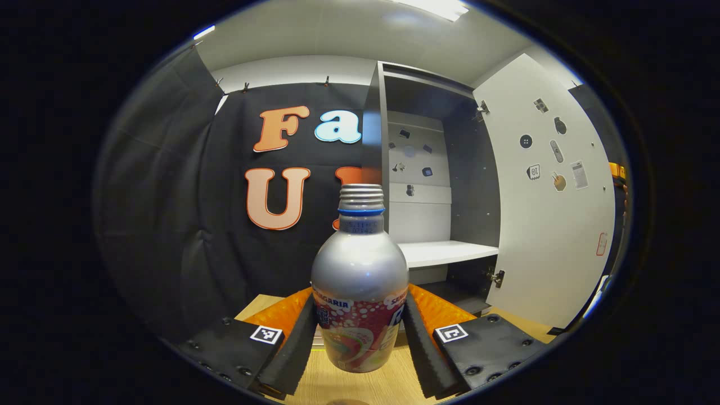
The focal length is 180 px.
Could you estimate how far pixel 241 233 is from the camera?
0.695 meters

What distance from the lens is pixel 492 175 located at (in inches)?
16.60

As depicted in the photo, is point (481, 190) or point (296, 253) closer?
point (481, 190)

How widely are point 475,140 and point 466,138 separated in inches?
2.10

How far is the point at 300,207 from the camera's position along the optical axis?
725mm

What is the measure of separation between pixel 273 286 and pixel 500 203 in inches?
38.66

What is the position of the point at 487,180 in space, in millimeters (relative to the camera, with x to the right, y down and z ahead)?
(397, -81, 447)

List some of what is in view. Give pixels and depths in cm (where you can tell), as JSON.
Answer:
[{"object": "open cabinet", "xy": [427, 185], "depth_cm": 64.4}, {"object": "silver bottle", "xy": [360, 281], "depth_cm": 8.3}, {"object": "open door", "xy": [554, 208]}, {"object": "white cabinet shelf", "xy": [444, 253]}, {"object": "wooden table", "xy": [337, 387]}]

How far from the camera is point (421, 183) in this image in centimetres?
64.8

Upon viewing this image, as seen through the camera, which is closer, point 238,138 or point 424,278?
point 424,278

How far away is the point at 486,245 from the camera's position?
434 mm

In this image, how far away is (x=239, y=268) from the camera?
0.707 metres

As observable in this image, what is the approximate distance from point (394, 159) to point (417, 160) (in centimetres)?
9.6

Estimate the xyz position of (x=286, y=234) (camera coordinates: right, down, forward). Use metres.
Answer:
(-0.309, 0.153, 0.715)

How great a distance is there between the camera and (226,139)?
2.283 feet

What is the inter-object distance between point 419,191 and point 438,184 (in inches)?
3.80

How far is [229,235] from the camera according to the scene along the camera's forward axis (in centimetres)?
70.1

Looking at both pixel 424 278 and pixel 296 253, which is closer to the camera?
pixel 424 278
